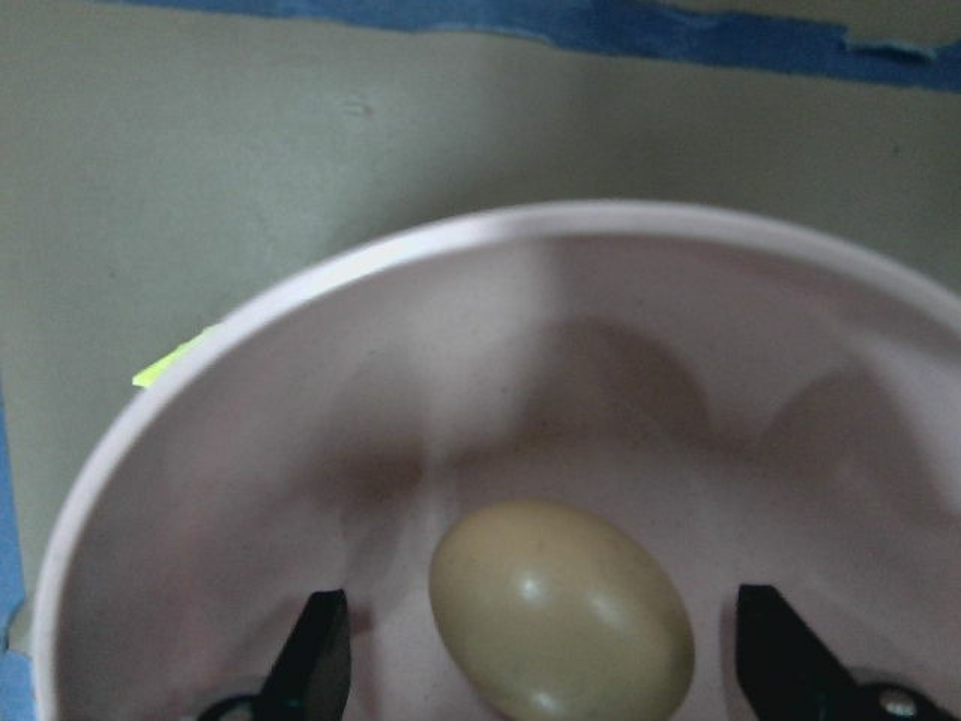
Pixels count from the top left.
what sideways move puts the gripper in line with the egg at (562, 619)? Laterally, the egg at (562, 619) lies away from the gripper tips by 0.2 cm to the right.
